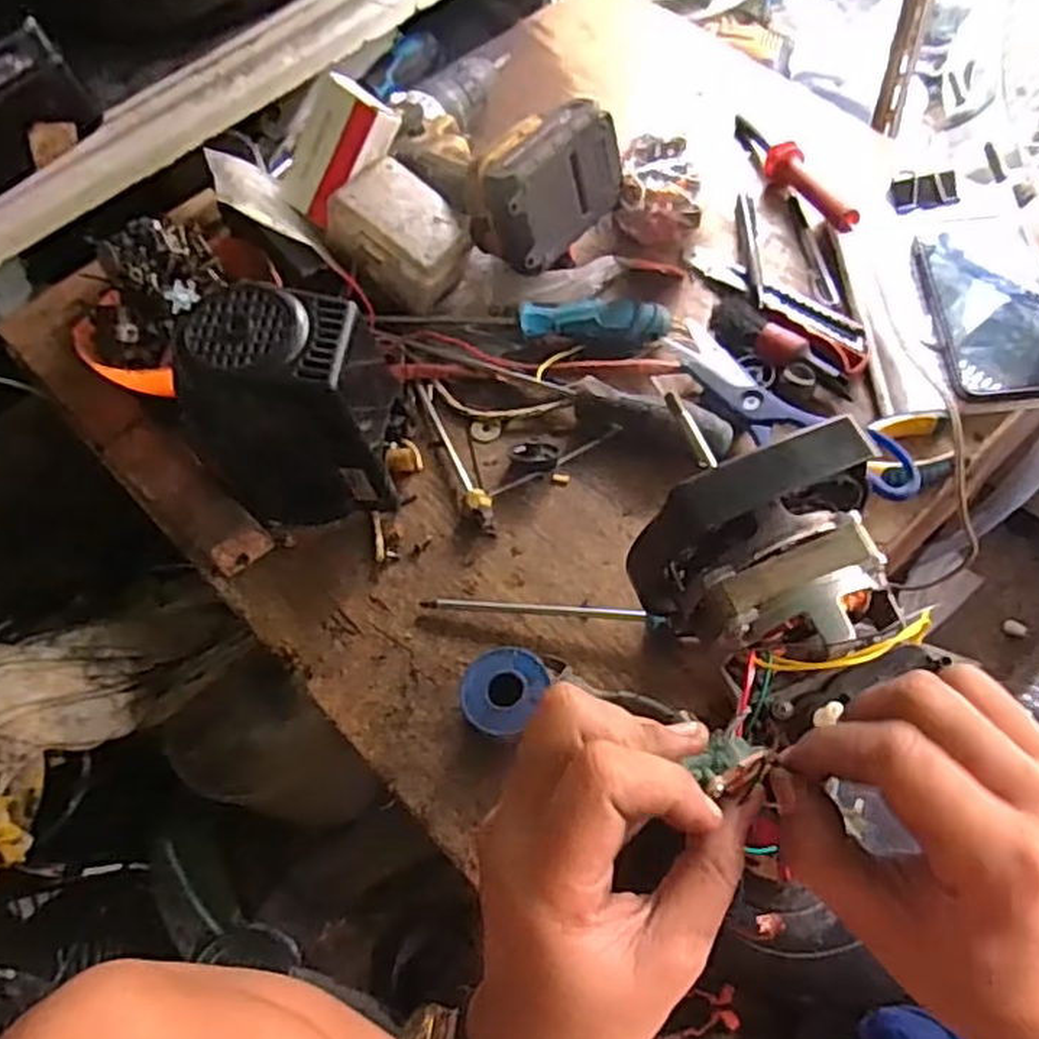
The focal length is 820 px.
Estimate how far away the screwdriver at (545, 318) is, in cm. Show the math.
Opposite edges: (383, 318), (669, 331)
True size across the view ≈ 21.5 cm
Size in the image = √((669 − 383)² + (331 − 318)²) = 286 px
Depth = focal length × true size ÷ size in the image = 820 × 21.5 ÷ 286 = 61.6 cm
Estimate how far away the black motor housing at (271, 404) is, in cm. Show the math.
Opposite edges: (274, 285), (274, 528)
True size across the view ≈ 15.6 cm
Size in the image = 528 − 285 = 243 px
Depth = focal length × true size ÷ size in the image = 820 × 15.6 ÷ 243 = 52.6 cm
